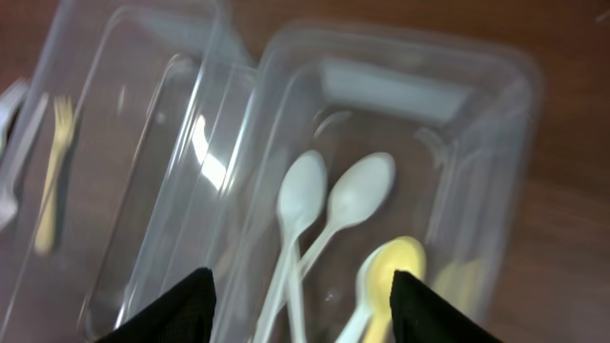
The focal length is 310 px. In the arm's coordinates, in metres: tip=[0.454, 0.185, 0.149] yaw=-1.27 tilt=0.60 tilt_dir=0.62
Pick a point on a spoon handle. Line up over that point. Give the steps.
Spoon handle: at (315, 251)
Where the gripper would land: (343, 240)
Gap right in the image: about -0.021 m
Gap up in the image: about -0.008 m
Image right, in the arm's axes = (cos(yaw), sin(yaw)) = (cos(-1.27), sin(-1.27)) = (0.296, -0.955)
Image up, in the arm's axes = (-sin(yaw), cos(yaw)) = (0.955, 0.296)
Move = gap right * image right + gap up * image up = -0.021 * (0.296, -0.955) + (-0.008) * (0.955, 0.296) = (-0.014, 0.018) m
Goal = tip + move = (0.454, 0.185) + (-0.014, 0.018) = (0.440, 0.203) m
Distance to move = sqrt((-0.014)^2 + 0.018^2) = 0.023 m
Lined up to begin with (within 0.02 m)? 0.023 >= 0.02, so no
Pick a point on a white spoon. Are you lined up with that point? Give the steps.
White spoon: at (301, 195)
Where the gripper would land: (343, 240)
Gap right in the image: about -0.029 m
Gap up in the image: about 0.034 m
Image right, in the arm's axes = (cos(yaw), sin(yaw)) = (cos(-1.27), sin(-1.27)) = (0.296, -0.955)
Image up, in the arm's axes = (-sin(yaw), cos(yaw)) = (0.955, 0.296)
Move = gap right * image right + gap up * image up = -0.029 * (0.296, -0.955) + 0.034 * (0.955, 0.296) = (0.024, 0.038) m
Goal = tip + move = (0.454, 0.185) + (0.024, 0.038) = (0.478, 0.223) m
Distance to move = sqrt(0.024^2 + 0.038^2) = 0.045 m
Lined up (within 0.02 m)? 0.045 >= 0.02, so no
